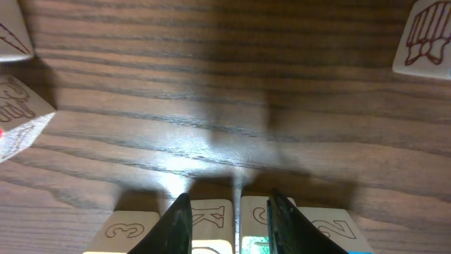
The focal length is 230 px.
Input: On the horizontal interval spanning the centers of the wooden block at (127, 226) and the wooden cube at (213, 225), which end, left or right, is the wooden block at (127, 226) at?
Output: left
Input: If the wooden cube at (213, 225) slid into the wooden block at (127, 226), which way would the wooden block at (127, 226) get knocked from the camera's view, left or right?
Output: left
